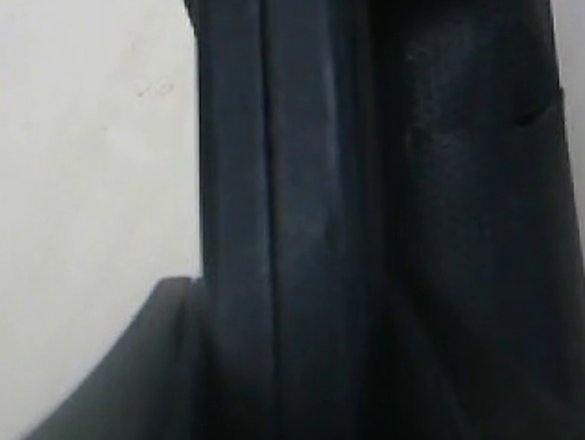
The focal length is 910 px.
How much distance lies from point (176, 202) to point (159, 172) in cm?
1.7

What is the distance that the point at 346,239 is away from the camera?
0.324ft

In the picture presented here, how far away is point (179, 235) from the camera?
42.0 centimetres

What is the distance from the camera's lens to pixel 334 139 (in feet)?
0.328

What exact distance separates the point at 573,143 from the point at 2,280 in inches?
11.11

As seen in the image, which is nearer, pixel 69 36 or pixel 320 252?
pixel 320 252

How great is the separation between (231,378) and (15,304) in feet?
1.253

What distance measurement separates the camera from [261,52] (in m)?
0.103

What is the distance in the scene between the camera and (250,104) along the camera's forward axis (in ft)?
0.335

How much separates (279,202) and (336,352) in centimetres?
1.7

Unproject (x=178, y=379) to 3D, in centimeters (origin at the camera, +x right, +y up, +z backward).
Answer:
(-1.2, -1.6, -9.4)

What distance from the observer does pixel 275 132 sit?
0.101 meters

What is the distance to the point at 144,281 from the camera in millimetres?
427

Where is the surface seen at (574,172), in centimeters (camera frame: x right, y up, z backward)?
(10.8, 1.8, -34.9)

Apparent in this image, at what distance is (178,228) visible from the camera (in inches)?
16.53

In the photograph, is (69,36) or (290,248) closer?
(290,248)

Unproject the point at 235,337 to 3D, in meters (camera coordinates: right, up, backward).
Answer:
(-0.006, -0.013, -0.099)

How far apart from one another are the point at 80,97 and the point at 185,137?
0.209ft

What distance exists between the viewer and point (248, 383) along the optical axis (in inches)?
3.85

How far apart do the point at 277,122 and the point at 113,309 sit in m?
0.347
